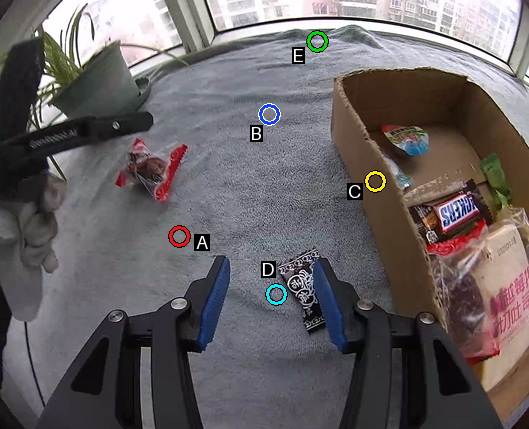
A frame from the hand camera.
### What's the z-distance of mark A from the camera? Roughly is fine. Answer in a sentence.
From where the picture was taken, mark A is about 0.17 m away.

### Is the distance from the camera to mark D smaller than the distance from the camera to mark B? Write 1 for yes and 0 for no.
1

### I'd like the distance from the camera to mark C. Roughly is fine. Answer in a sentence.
Mark C lies at roughly 0.10 m from the camera.

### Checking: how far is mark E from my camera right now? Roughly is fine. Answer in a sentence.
The picture puts mark E at a depth of 0.27 m.

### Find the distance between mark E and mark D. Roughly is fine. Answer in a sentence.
The segment joining mark E and mark D has a length of 0.38 m.

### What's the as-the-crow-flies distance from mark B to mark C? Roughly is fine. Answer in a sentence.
The 3D distance between mark B and mark C comes to 0.14 m.

